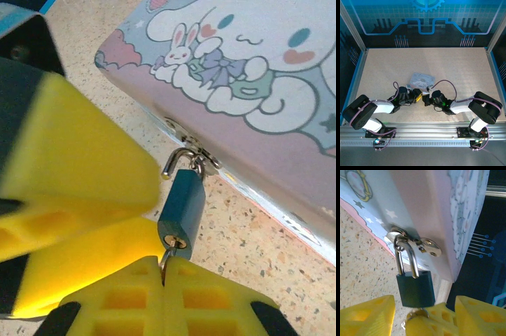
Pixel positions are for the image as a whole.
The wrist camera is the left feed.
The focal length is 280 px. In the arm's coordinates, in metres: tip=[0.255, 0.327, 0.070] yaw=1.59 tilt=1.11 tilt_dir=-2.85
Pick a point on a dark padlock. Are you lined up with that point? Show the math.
Dark padlock: pixel (182, 207)
Where the gripper would land, going straight down: (164, 272)
Offset right in the picture ≈ 0.011 m
Offset up in the picture ≈ 0.018 m
Picture right, in the arm's axes = (cos(yaw), sin(yaw)) = (cos(1.59), sin(1.59)) = (-0.019, 1.000)
Picture up, in the arm's axes = (-sin(yaw), cos(yaw)) = (-1.000, -0.019)
Move = offset right · picture right + offset up · picture up = 0.011 · (-0.019, 1.000) + 0.018 · (-1.000, -0.019) = (-0.018, 0.011) m
New position = tip + move = (0.255, 0.327) + (-0.018, 0.011) = (0.237, 0.338) m
Distance to move = √((-0.018)² + 0.011²) = 0.021 m
Lined up (within 0.02 m)? 0.021 ≥ 0.02, so no
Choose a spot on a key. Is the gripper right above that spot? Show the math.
Key: pixel (166, 253)
Where the gripper would land, going straight down: (164, 272)
Offset right in the picture ≈ 0.000 m
Offset up in the picture ≈ 0.006 m
Picture right, in the arm's axes = (cos(yaw), sin(yaw)) = (cos(1.59), sin(1.59)) = (-0.019, 1.000)
Picture up, in the arm's axes = (-sin(yaw), cos(yaw)) = (-1.000, -0.019)
Move = offset right · picture right + offset up · picture up = 0.000 · (-0.019, 1.000) + 0.006 · (-1.000, -0.019) = (-0.006, 0.000) m
New position = tip + move = (0.255, 0.327) + (-0.006, 0.000) = (0.249, 0.327) m
Distance to move = √((-0.006)² + 0.000²) = 0.006 m
Lined up (within 0.02 m)? 0.006 < 0.02, so yes
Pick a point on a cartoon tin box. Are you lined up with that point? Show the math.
Cartoon tin box: pixel (265, 104)
Where the gripper would land, going straight down: (164, 272)
Offset right in the picture ≈ 0.045 m
Offset up in the picture ≈ 0.041 m
Picture right, in the arm's axes = (cos(yaw), sin(yaw)) = (cos(1.59), sin(1.59)) = (-0.019, 1.000)
Picture up, in the arm's axes = (-sin(yaw), cos(yaw)) = (-1.000, -0.019)
Move = offset right · picture right + offset up · picture up = 0.045 · (-0.019, 1.000) + 0.041 · (-1.000, -0.019) = (-0.042, 0.044) m
New position = tip + move = (0.255, 0.327) + (-0.042, 0.044) = (0.213, 0.371) m
Distance to move = √((-0.042)² + 0.044²) = 0.061 m
Lined up (within 0.02 m)? 0.061 ≥ 0.02, so no
